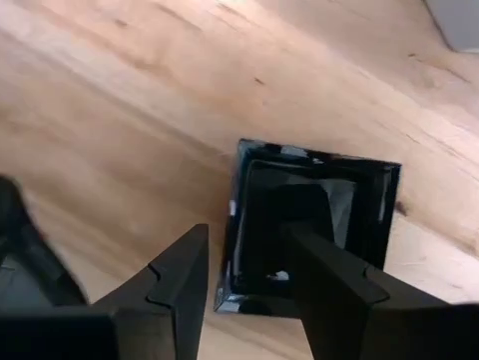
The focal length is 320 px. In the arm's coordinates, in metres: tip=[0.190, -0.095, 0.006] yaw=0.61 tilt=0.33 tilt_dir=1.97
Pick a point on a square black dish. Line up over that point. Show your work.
Square black dish: pixel (330, 190)
Spot straight below the gripper: (247, 229)
Error right in the picture ≈ 0.032 m
Error up in the picture ≈ 0.014 m
Picture right, in the arm's axes = (cos(yaw), sin(yaw)) = (cos(0.61), sin(0.61)) = (0.820, 0.573)
Picture up, in the arm's axes = (-sin(yaw), cos(yaw)) = (-0.573, 0.820)
Move = error right × picture right + error up × picture up = 0.032 × (0.820, 0.573) + 0.014 × (-0.573, 0.820) = (0.018, 0.030) m
Goal = tip + move = (0.190, -0.095) + (0.018, 0.030) = (0.208, -0.065) m
Length of the move = √(0.018² + 0.030²) = 0.035 m
Lined up to begin with (within 0.02 m)? 0.035 ≥ 0.02, so no
